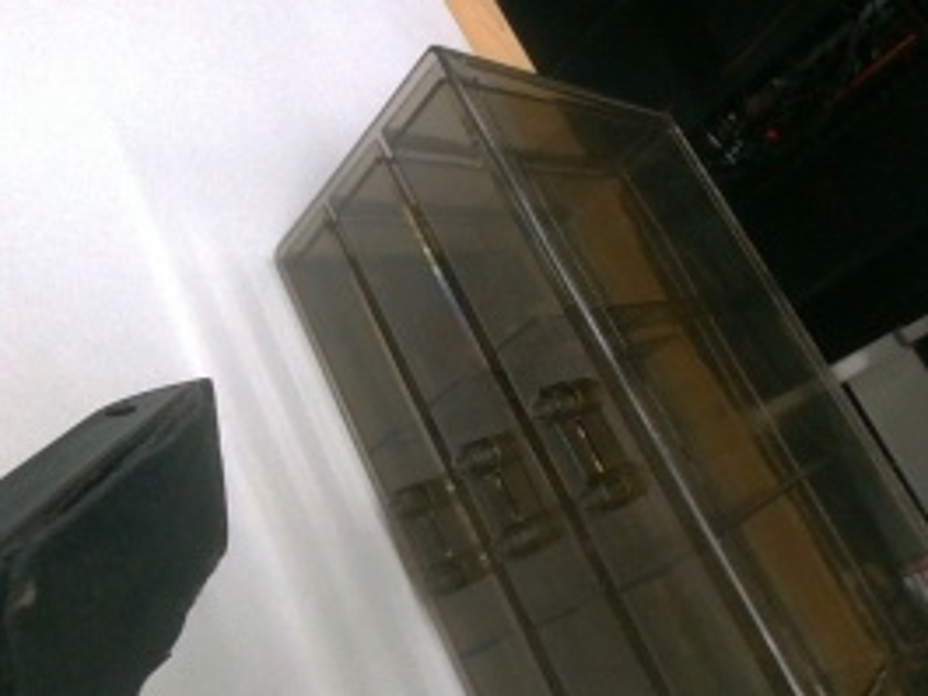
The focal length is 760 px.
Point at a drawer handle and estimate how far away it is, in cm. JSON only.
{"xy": [569, 400], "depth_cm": 20.0}
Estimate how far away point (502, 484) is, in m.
0.22
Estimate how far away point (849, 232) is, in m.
1.73
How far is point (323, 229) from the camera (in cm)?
25.5
